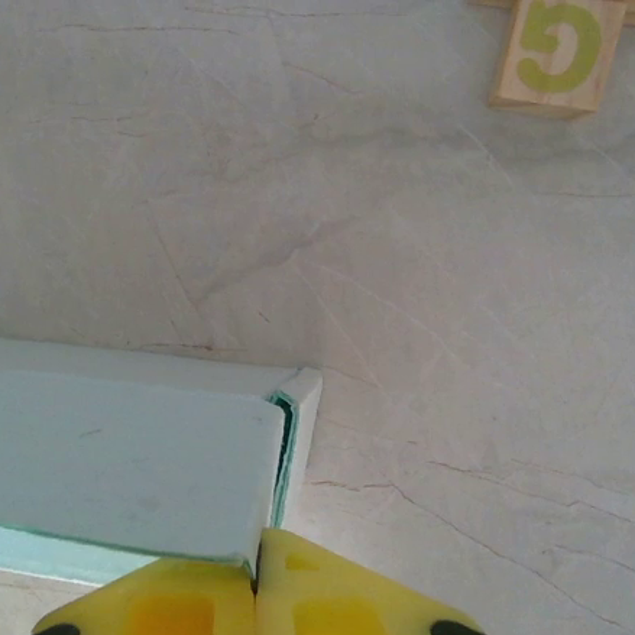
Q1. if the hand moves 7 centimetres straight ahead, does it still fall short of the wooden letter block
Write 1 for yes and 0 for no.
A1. 1

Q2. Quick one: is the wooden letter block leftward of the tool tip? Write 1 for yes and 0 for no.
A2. 0

